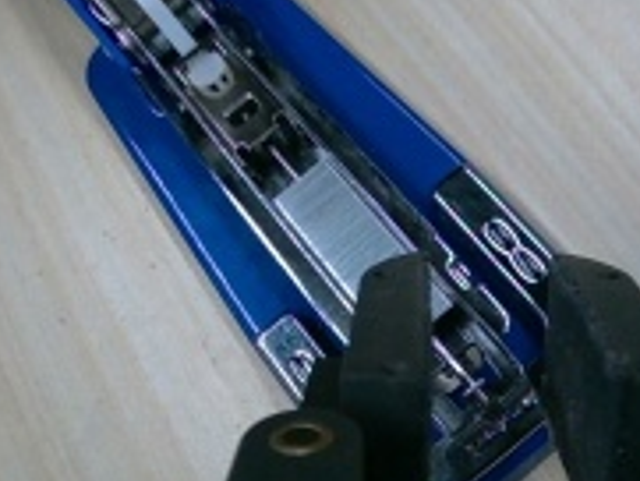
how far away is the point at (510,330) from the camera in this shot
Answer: Roughly 132 mm from the viewpoint.
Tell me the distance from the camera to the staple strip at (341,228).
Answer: Depth: 147 mm.
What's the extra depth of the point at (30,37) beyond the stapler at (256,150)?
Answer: 58 mm, approximately.
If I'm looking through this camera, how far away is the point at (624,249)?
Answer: It's about 149 mm away.
